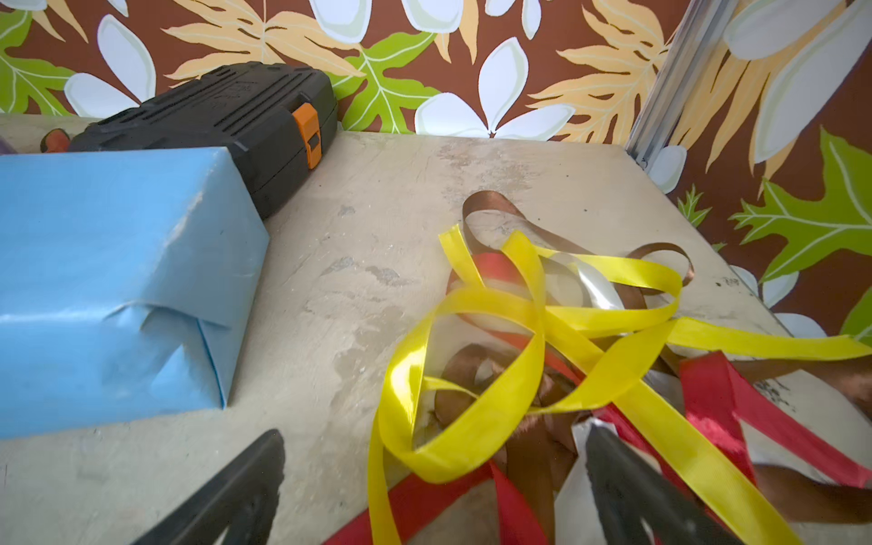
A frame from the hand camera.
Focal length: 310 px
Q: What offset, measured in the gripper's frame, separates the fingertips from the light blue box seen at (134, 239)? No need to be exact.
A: About 134 mm to the left, 39 mm up and 64 mm forward.
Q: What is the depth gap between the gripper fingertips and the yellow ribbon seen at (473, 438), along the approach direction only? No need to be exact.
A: Approximately 23 mm.
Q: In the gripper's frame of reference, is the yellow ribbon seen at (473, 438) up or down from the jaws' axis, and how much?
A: The TCP, moving up or down in the gripper's own frame to center on the yellow ribbon seen at (473, 438), needs to go 27 mm down.
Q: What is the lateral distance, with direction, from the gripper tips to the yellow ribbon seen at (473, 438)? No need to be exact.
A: Best guess: 16 mm to the right.
